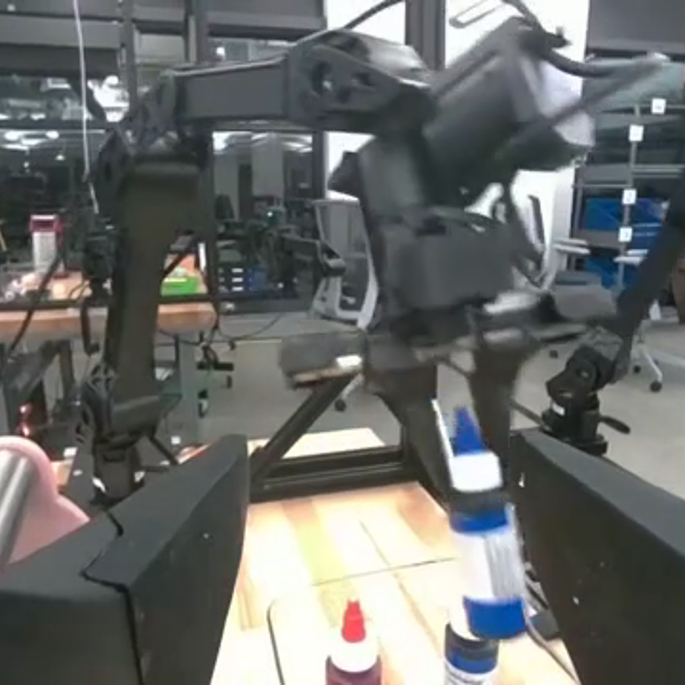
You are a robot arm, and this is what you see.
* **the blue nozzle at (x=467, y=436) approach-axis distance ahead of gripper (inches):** 8.0
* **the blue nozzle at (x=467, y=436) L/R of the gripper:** right
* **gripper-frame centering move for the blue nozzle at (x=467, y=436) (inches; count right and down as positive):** [2.5, 4.1]
